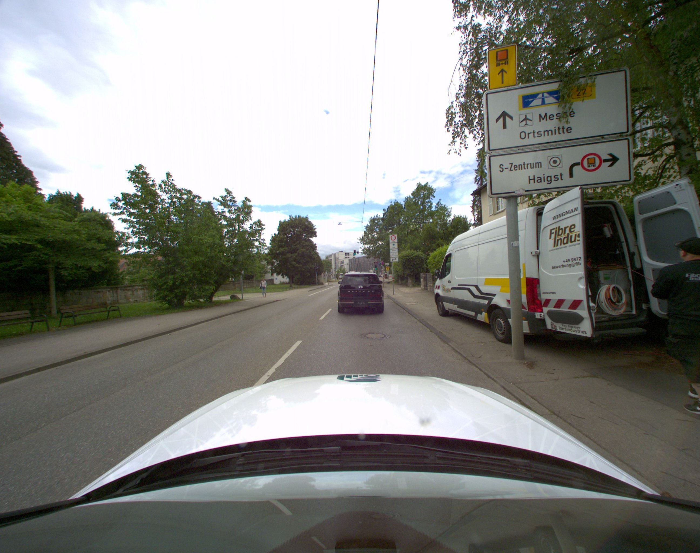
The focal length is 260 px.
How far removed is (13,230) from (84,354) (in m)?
9.61

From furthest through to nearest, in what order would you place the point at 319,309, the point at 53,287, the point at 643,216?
1. the point at 53,287
2. the point at 319,309
3. the point at 643,216

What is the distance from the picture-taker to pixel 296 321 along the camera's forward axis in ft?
29.2

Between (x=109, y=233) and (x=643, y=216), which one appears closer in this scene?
(x=643, y=216)

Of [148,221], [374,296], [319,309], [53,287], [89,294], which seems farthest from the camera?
[89,294]

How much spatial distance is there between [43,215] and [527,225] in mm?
17929

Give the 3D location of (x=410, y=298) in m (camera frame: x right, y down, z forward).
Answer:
(3.30, 1.39, 15.59)

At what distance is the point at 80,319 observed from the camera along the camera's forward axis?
11931 millimetres

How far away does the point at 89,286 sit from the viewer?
54.0 ft

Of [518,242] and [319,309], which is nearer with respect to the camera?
[518,242]

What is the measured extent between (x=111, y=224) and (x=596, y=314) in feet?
76.5

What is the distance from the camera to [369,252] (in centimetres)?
4639

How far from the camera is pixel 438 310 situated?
30.3 ft

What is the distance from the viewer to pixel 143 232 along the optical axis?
44.7 feet

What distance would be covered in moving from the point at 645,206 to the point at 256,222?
656 inches

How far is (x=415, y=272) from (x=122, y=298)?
2466cm

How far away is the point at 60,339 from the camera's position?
25.4 ft

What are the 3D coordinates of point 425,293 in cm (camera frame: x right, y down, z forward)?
(491, 126, 1820)

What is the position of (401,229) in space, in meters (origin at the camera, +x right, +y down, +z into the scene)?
(7.20, -6.96, 40.50)

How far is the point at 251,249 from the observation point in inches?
700

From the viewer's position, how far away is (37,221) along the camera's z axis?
34.7ft

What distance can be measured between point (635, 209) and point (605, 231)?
626 millimetres

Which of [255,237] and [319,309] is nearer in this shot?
[319,309]
